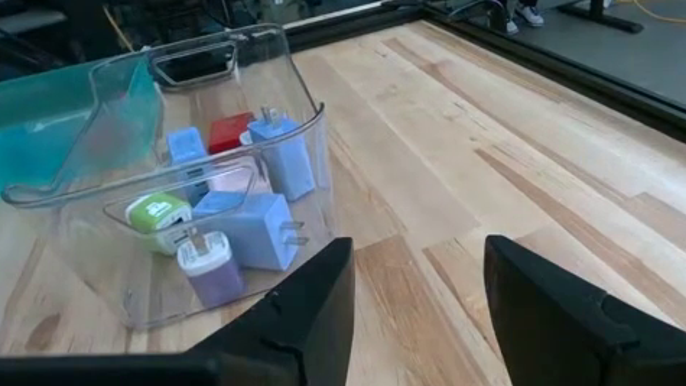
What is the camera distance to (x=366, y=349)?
0.848ft

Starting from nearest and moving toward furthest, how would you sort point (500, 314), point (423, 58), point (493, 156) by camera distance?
point (500, 314)
point (493, 156)
point (423, 58)

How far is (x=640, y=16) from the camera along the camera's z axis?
113.76 inches

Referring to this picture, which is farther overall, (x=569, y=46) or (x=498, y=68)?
(x=569, y=46)

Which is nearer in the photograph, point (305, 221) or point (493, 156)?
point (305, 221)

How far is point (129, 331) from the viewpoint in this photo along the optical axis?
307 mm

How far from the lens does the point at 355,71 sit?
2.022 feet

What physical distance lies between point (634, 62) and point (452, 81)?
244.2 centimetres

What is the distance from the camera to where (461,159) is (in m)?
0.39

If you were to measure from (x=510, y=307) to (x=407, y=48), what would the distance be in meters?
0.62

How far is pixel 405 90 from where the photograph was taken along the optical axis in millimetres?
536

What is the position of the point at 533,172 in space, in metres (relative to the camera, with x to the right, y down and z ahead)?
(0.150, -0.016, 0.355)

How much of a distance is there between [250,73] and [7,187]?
26.4 cm

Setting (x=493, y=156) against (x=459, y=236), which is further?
(x=493, y=156)

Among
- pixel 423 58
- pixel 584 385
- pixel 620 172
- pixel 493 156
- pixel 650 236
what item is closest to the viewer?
pixel 584 385

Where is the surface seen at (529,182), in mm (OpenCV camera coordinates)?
(142, -8, 346)

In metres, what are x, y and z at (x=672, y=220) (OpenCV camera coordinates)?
(0.213, 0.018, 0.286)

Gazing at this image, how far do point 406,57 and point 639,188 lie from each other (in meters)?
0.38

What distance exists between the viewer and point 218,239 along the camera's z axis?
0.29 m

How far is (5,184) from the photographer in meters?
0.49

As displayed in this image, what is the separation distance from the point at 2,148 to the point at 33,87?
184mm

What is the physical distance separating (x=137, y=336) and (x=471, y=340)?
20.2 centimetres

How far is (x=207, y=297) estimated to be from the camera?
0.30 metres
